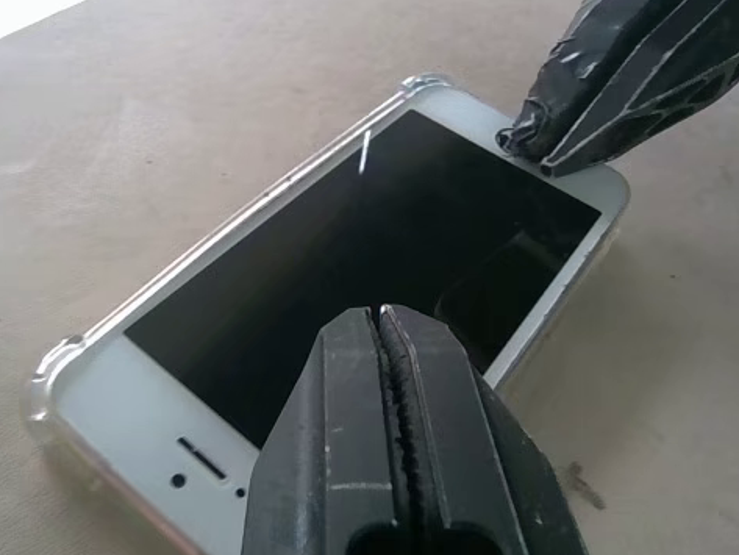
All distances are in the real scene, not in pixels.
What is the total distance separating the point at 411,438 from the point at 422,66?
14.3cm

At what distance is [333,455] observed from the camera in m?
0.062

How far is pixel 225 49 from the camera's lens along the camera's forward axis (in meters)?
0.169

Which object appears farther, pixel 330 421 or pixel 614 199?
pixel 614 199

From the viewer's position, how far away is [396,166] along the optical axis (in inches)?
5.75

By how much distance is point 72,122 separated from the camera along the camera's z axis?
0.138 metres

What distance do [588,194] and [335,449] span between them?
0.322 ft

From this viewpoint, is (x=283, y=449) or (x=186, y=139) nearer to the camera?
(x=283, y=449)

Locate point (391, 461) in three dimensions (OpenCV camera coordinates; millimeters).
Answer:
(2, 19, 62)

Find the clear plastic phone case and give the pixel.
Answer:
[52, 383]

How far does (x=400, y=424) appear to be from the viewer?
0.067 m

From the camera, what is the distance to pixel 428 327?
85 mm

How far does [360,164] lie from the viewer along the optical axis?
0.468 ft

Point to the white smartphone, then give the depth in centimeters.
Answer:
(367, 252), 12.8 centimeters

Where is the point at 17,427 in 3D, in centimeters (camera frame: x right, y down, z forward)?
(-5.5, 2.4, 9.1)

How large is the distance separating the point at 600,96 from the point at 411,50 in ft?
0.255

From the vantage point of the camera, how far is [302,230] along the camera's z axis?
128 mm

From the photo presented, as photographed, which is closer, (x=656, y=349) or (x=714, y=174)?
(x=656, y=349)

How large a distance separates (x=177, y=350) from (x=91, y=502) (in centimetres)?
2.6
